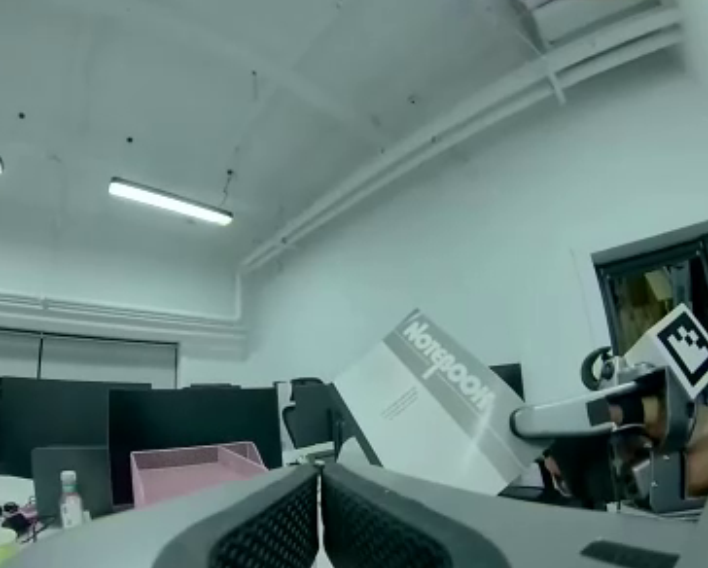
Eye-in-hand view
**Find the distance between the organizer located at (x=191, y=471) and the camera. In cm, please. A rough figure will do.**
56cm.

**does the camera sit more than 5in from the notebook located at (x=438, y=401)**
Yes.

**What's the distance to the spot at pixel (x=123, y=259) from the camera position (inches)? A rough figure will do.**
111in.

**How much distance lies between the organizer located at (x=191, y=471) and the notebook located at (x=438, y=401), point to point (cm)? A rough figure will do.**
66cm.

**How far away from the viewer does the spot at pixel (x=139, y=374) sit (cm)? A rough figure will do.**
288cm.

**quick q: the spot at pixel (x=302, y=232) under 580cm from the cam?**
Yes.

